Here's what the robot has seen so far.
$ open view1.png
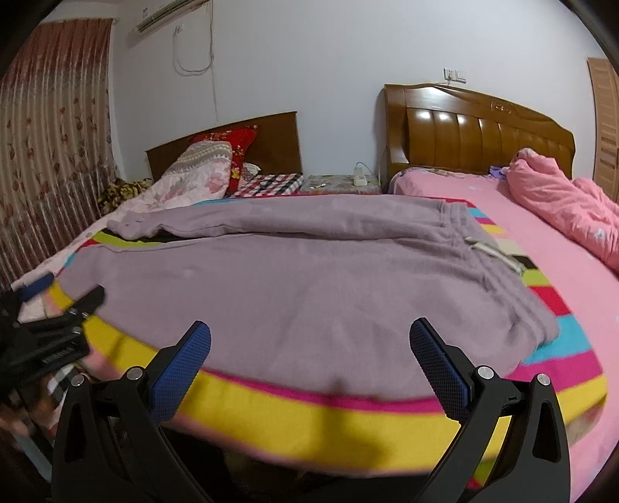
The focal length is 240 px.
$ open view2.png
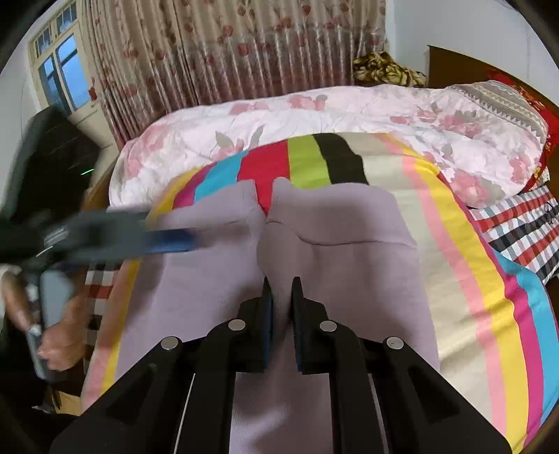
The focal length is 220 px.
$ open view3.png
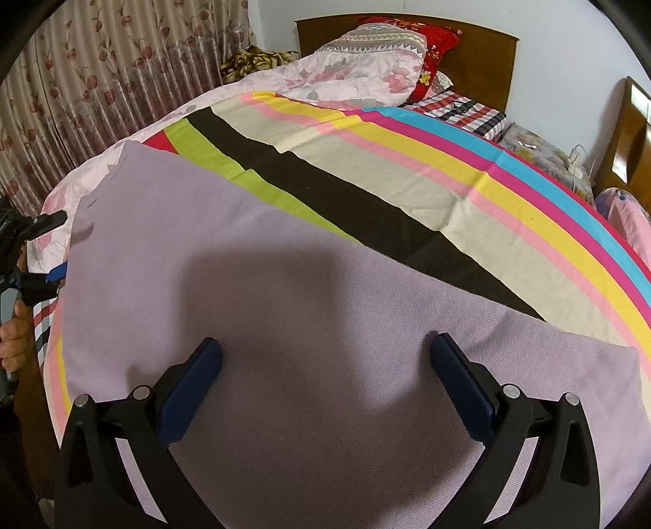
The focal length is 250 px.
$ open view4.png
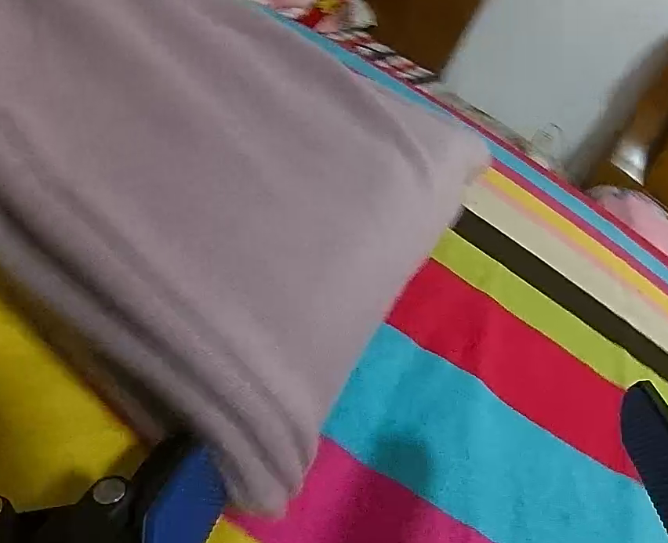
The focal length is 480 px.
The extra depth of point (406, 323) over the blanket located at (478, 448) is 41 mm.
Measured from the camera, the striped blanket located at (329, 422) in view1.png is 138 mm away.
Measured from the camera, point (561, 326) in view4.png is 243 mm away.
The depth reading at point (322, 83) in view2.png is 1413 mm.
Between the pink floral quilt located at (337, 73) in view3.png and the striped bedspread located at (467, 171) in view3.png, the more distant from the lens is the pink floral quilt.
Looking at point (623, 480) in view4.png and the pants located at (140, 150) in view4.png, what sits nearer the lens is the pants located at (140, 150) in view4.png.
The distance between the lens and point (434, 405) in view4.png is 166 mm.
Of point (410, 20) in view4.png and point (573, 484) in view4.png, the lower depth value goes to point (573, 484) in view4.png.
